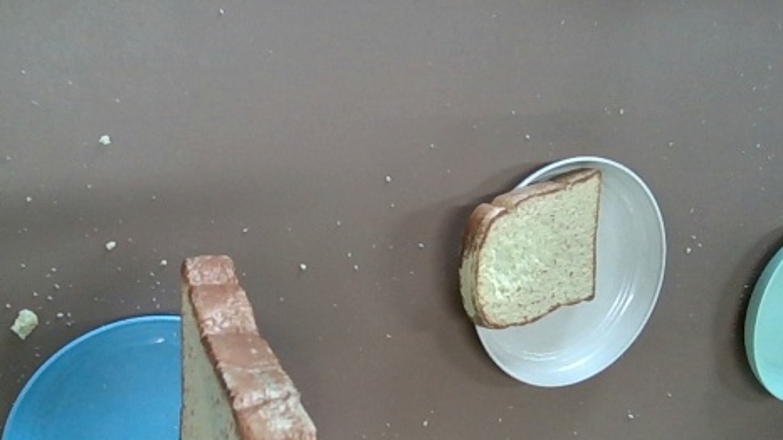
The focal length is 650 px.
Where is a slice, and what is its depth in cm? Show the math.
Location: (528, 256)
Edge pixels: (530, 185), (530, 321)
Apparent size = 321 - 185 = 136 px
Physical size: about 10.9 cm
Distance = focal length * physical size / apparent size = 650 * 10.9 / 136 = 52.1 cm
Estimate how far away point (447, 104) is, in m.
0.491
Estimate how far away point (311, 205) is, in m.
0.472
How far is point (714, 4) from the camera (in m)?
0.553
